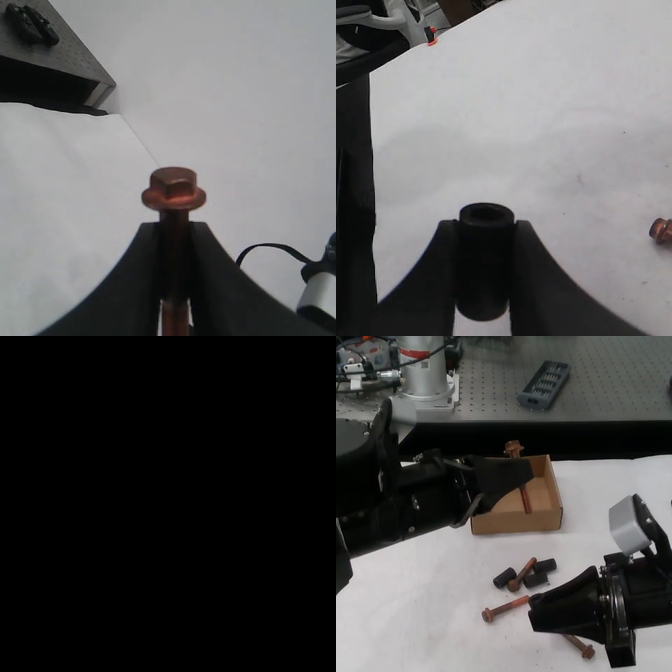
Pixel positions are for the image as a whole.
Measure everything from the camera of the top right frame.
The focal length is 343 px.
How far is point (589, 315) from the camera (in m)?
0.070
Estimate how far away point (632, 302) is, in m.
0.226
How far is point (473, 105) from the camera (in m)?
0.441
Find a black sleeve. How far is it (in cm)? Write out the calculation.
Position in the image: (484, 260)
Endpoints: (483, 321), (487, 203)
Size in pixels = √((487 - 483)² + (321 - 203)²) = 118 px
Real size ≈ 3.7 cm
Distance from the camera = focal length × real size / size in pixels = 343 × 3.7 / 118 = 10.8 cm
